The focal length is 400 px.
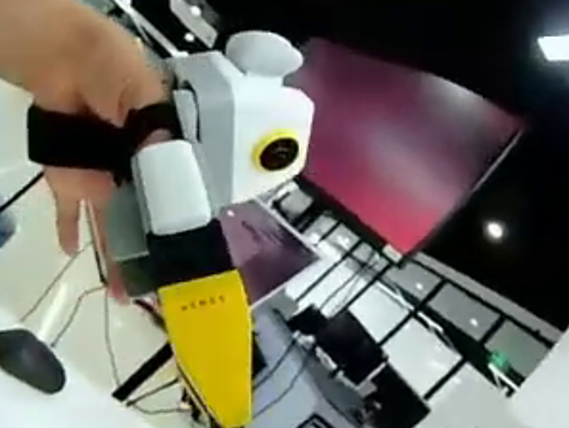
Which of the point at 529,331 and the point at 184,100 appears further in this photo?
the point at 529,331

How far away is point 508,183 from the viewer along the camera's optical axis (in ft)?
9.960

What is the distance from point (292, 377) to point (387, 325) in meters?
2.590

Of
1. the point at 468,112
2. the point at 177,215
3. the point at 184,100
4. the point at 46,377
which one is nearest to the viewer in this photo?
the point at 177,215

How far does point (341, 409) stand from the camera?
2152mm

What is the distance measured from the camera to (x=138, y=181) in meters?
0.132

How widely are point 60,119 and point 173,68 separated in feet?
0.211

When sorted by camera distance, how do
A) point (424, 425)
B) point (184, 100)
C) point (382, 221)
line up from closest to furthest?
1. point (184, 100)
2. point (424, 425)
3. point (382, 221)

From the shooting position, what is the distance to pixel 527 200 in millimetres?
2941

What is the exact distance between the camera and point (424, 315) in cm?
438.6

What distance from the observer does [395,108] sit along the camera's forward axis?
73.2cm

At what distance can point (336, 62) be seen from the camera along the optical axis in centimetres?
89.1

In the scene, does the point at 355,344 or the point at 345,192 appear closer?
the point at 345,192

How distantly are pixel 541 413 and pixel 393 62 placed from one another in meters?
2.408

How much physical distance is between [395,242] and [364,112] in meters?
0.293

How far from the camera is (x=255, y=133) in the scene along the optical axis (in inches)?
7.49

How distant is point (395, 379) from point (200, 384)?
408.9cm

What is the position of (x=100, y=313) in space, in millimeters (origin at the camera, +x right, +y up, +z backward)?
(-1158, -622, -2318)

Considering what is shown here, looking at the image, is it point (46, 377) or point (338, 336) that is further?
point (338, 336)

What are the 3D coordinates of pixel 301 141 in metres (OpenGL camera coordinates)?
(0.009, 0.037, -0.207)

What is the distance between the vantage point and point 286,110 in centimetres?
19.0

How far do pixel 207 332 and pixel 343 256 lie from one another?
5.584 metres

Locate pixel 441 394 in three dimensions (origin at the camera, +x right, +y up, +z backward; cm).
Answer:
(159.0, -166.2, -344.2)
